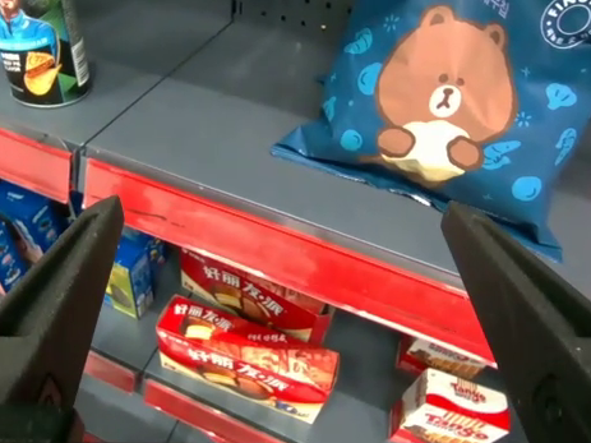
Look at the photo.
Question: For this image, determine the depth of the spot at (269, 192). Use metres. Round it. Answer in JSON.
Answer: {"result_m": 0.29}

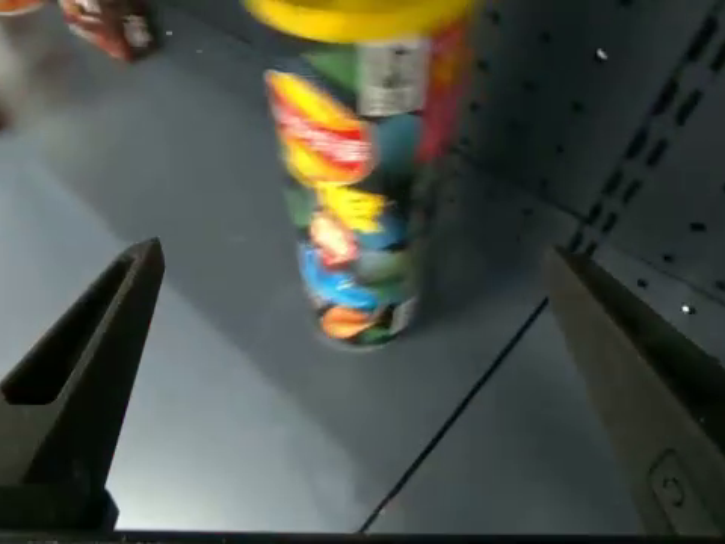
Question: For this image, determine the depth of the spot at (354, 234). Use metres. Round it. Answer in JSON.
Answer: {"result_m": 0.21}

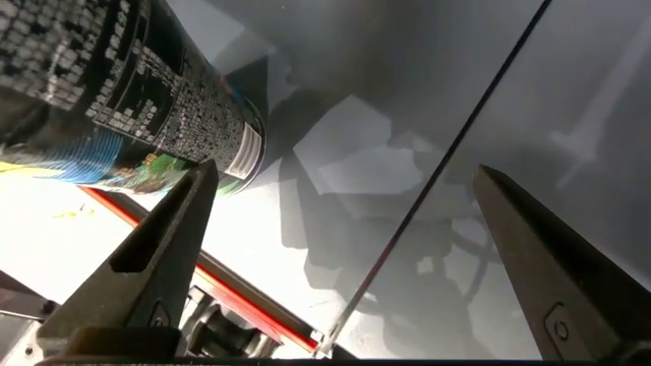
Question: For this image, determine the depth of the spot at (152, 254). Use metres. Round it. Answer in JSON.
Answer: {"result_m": 0.08}

